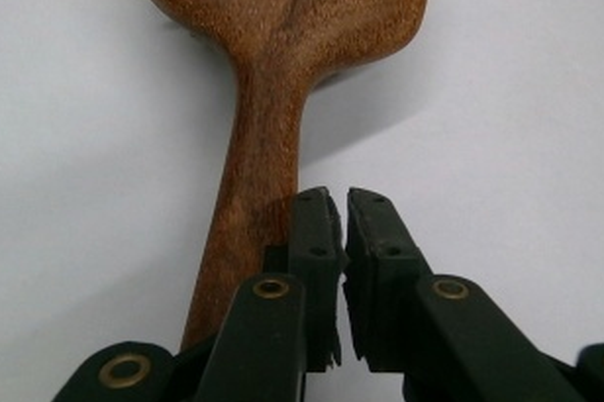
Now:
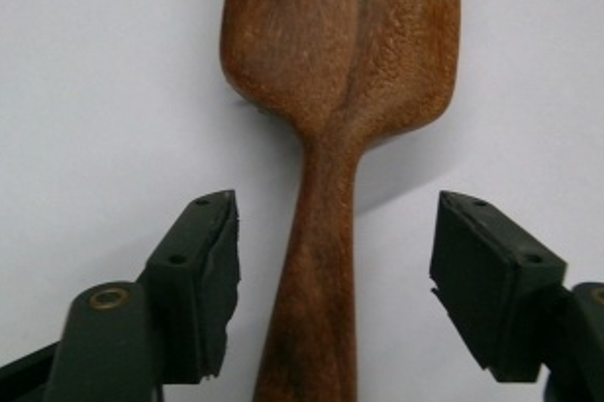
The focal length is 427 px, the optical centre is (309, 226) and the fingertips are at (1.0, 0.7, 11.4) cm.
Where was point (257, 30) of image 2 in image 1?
out of view
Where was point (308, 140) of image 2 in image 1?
[243, 67]
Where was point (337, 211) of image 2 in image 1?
[277, 158]
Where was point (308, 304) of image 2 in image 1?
[239, 270]
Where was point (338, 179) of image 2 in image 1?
[279, 118]
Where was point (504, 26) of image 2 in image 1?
out of view
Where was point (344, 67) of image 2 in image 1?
out of view
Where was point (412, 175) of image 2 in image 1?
[375, 115]
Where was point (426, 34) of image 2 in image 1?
out of view
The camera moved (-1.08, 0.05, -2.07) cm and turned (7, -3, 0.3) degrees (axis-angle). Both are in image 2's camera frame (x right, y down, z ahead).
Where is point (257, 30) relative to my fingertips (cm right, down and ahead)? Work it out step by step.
Match in image 1: out of view, so can't triangulate
Depth by eye ≈ 13.5 cm
Right of the camera = (x − centre x) × depth / focal length = (257 − 309) × 13.5 / 427 = -1.6 cm
Down from the camera = (y − centre y) × depth / focal length = (30 − 226) × 13.5 / 427 = -6.2 cm
From the fingertips = (right, down, depth) − fingertips = (-1.6, -6.2, 13.5) − (1.0, 0.7, 11.4) = (-2.6, -6.9, 2.1) cm
Would the fingertips close on that exact spot? no
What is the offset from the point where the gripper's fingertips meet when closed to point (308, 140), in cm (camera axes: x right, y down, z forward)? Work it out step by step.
Match in image 1: (243, 67)
Lens distortion: small
Without the rotation = (243, 67) rotated by (-7, 3, -0.3) degrees = (267, 125)
Shift in x = 267 − 308 = -41 px
Pixels from centre = 267 − 309 = -42 px
Depth = (focal length × move right − pixels from centre × move ahead) / shift = (427 × (-1.08) − (-42) × (-2.07)) / (-41) = (-461.16 − 86.94) / (-41) = -548.1 / (-41) = 13.4 cm
Right of the camera = (x − centre x) × depth / focal length = (308 − 309) × 13.4 / 427 = 0.0 cm
Down from the camera = (y − centre y) × depth / focal length = (140 − 226) × 13.4 / 427 = -2.7 cm
From the fingertips = (right, down, depth) − fingertips = (0.0, -2.7, 13.4) − (1.0, 0.7, 11.4) = (-1.0, -3.4, 2.0) cm
Would the fingertips close on that exact spot? no
